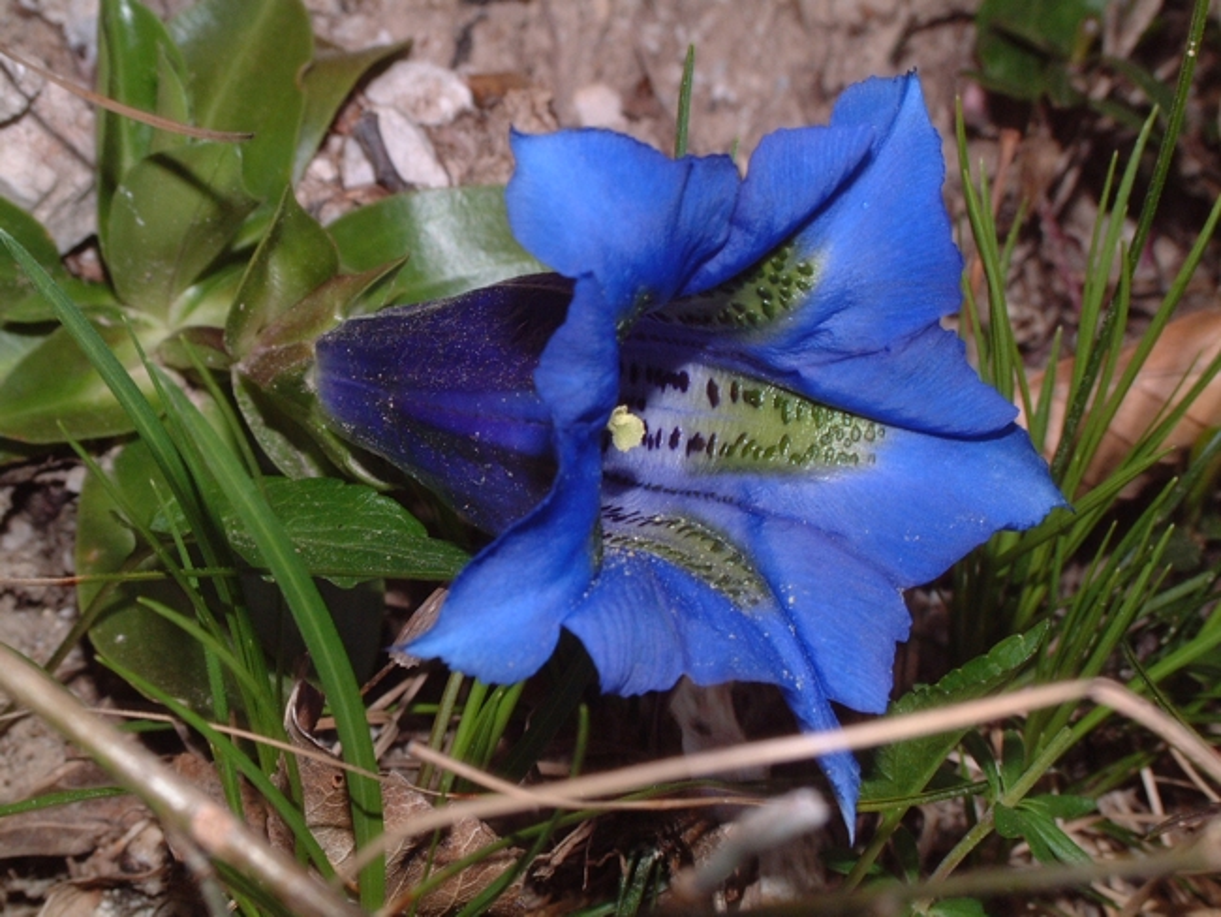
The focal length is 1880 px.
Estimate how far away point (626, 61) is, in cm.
21.2
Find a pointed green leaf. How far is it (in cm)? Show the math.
Position in the image: (348, 534)
Opposite edges: (156, 523), (464, 560)
Span in pixels = sqrt((464 - 156)^2 + (560 - 523)^2) = 310 px
Actual span ≈ 2.4 cm
Depth = focal length * actual span / span in pixels = 1880 * 2.4 / 310 = 14.6 cm
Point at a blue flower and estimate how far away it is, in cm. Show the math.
Position in the image: (707, 414)
Opposite edges: (357, 442), (960, 346)
Span in pixels = sqrt((960 - 357)^2 + (442 - 346)^2) = 611 px
Actual span ≈ 4.4 cm
Depth = focal length * actual span / span in pixels = 1880 * 4.4 / 611 = 13.5 cm
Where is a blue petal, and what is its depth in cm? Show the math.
Position in the image: (836, 497)
Opposite edges: (607, 451), (1039, 519)
Span in pixels = sqrt((1039 - 607)^2 + (519 - 451)^2) = 437 px
Actual span ≈ 3.3 cm
Depth = focal length * actual span / span in pixels = 1880 * 3.3 / 437 = 14.2 cm
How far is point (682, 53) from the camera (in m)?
0.21
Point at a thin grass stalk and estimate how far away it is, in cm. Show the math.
Position in the image: (309, 632)
Opposite edges: (173, 388), (384, 895)
Span in pixels = sqrt((384 - 173)^2 + (895 - 388)^2) = 549 px
Actual span ≈ 3.7 cm
Depth = focal length * actual span / span in pixels = 1880 * 3.7 / 549 = 12.7 cm
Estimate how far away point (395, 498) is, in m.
0.15
